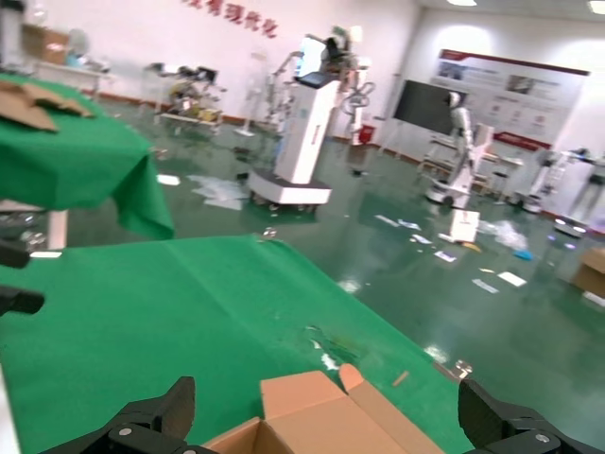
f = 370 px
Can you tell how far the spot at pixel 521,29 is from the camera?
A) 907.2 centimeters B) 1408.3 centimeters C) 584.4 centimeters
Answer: C) 584.4 centimeters
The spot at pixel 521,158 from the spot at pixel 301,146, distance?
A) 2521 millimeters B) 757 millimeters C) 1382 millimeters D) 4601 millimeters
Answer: D) 4601 millimeters
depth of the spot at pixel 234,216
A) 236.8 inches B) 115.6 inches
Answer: B) 115.6 inches
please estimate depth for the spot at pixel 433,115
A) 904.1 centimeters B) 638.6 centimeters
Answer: B) 638.6 centimeters
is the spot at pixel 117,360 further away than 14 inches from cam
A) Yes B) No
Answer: A) Yes
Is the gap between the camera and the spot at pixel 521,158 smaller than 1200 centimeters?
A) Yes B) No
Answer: A) Yes
